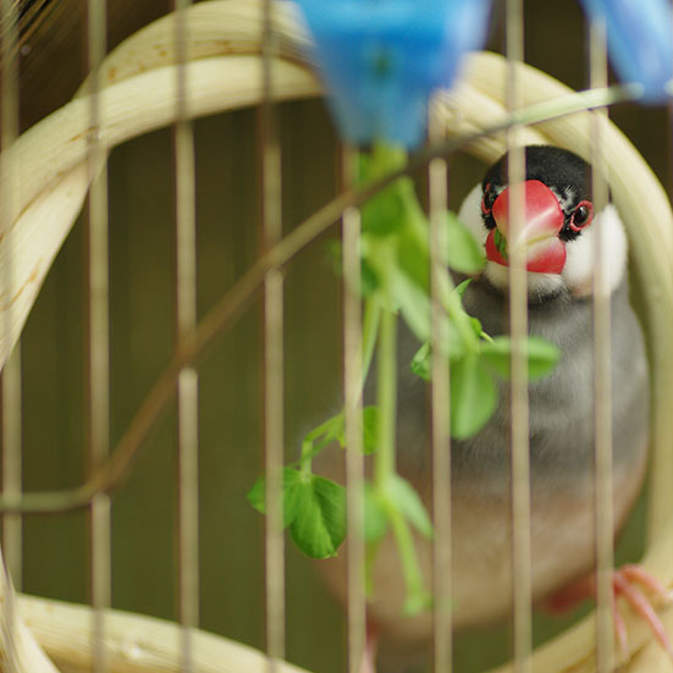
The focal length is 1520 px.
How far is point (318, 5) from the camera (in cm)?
27.2
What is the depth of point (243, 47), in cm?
37.3
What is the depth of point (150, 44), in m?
0.38
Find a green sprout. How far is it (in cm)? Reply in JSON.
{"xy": [468, 376], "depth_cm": 29.2}
